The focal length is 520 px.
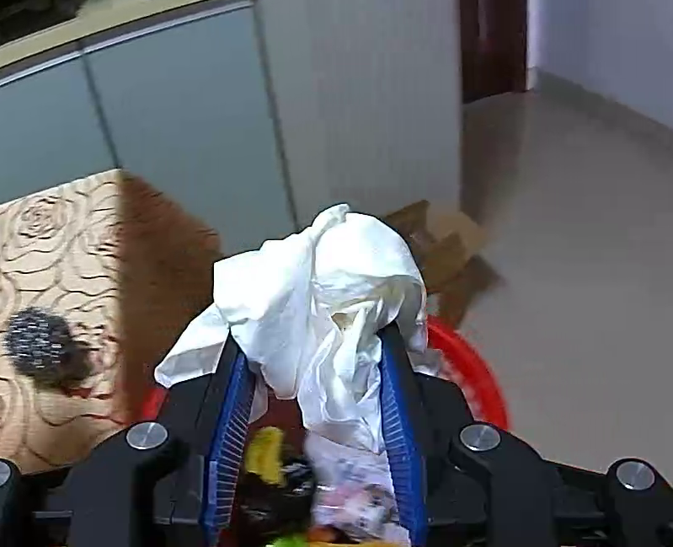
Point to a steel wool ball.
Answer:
(40, 335)

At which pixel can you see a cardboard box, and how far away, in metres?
[445, 243], 1.047 metres

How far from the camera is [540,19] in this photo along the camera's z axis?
200.1 cm

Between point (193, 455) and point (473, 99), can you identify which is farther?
point (473, 99)

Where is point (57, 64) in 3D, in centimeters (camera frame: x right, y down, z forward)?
(-56.8, -41.3, 88.2)

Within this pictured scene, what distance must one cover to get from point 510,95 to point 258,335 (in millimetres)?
2349

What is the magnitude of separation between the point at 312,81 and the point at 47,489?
0.902 meters

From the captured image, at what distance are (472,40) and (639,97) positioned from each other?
74.8cm

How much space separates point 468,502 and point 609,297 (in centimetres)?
132.0

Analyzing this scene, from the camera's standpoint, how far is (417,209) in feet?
3.746

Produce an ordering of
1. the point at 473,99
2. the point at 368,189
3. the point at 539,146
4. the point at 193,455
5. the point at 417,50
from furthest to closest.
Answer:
the point at 473,99 > the point at 539,146 > the point at 368,189 > the point at 417,50 > the point at 193,455

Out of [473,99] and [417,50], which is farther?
[473,99]

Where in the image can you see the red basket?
(474, 378)

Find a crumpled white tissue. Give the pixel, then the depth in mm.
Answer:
[327,302], 112 mm

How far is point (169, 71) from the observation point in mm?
1000

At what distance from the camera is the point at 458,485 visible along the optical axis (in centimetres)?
7.5

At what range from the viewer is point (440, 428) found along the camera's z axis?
0.088 metres

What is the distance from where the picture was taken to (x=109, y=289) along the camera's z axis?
37.3 cm

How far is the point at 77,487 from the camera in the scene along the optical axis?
0.065 m

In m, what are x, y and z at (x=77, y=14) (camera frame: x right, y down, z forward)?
(-0.562, -0.549, 0.922)

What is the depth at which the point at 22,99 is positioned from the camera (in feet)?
2.909
